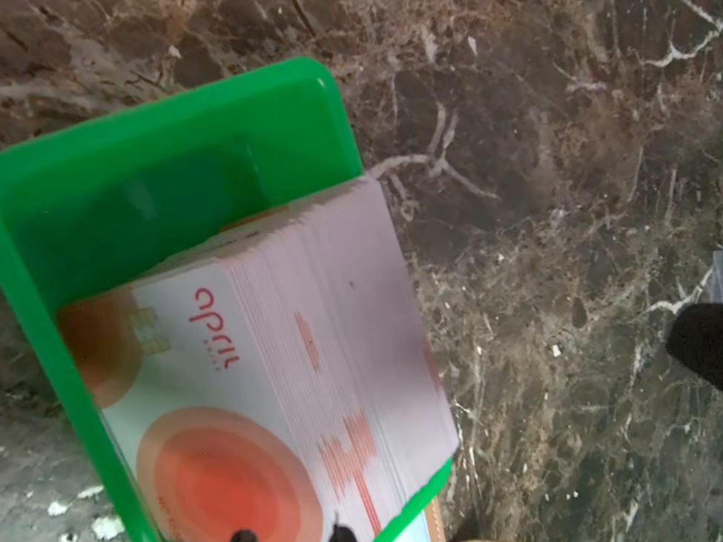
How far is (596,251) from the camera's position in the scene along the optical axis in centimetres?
32.0

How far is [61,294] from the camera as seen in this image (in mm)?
126

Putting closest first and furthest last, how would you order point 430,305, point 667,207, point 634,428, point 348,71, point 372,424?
point 372,424 → point 348,71 → point 430,305 → point 634,428 → point 667,207

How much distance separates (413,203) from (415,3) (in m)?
0.082

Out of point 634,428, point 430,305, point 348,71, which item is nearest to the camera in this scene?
point 348,71

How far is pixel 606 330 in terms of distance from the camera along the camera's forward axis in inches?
12.85

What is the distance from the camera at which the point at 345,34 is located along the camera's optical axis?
0.196 m

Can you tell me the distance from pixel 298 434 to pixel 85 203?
0.083 metres

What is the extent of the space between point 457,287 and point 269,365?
137 millimetres

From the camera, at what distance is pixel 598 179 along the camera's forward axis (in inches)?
12.72

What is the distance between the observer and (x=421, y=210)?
0.222 meters

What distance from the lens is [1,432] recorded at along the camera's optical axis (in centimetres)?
11.6

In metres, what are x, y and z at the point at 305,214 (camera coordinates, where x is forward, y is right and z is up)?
(0.127, -0.015, 0.014)

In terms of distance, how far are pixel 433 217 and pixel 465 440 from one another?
0.319ft

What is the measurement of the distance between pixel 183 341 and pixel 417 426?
74 mm

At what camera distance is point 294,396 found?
0.121m

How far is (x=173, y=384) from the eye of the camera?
121 mm

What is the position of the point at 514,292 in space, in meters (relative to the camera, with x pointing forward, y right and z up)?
(0.266, 0.075, -0.010)

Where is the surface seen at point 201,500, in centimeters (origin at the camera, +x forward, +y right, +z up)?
(12.5, -4.2, -5.6)

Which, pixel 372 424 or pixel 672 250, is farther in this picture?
pixel 672 250

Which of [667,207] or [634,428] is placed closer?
[634,428]

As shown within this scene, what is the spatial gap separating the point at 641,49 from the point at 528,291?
0.197m

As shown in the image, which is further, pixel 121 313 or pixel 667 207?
pixel 667 207
